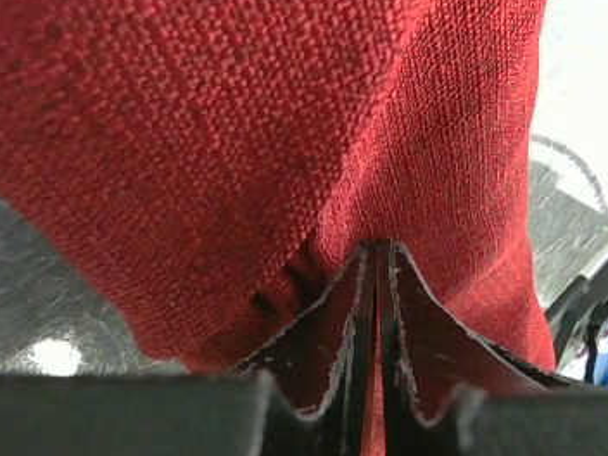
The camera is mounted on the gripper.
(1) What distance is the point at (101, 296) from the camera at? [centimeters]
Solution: Maybe 11.1 centimeters.
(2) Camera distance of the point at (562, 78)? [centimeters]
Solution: 20.8 centimeters, roughly.
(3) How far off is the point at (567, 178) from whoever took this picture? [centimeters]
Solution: That's 26.8 centimeters.
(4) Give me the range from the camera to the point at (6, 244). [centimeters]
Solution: Approximately 9.3 centimeters.
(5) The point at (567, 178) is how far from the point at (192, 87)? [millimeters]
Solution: Estimated: 213 millimeters.
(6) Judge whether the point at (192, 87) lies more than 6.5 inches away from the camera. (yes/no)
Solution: no
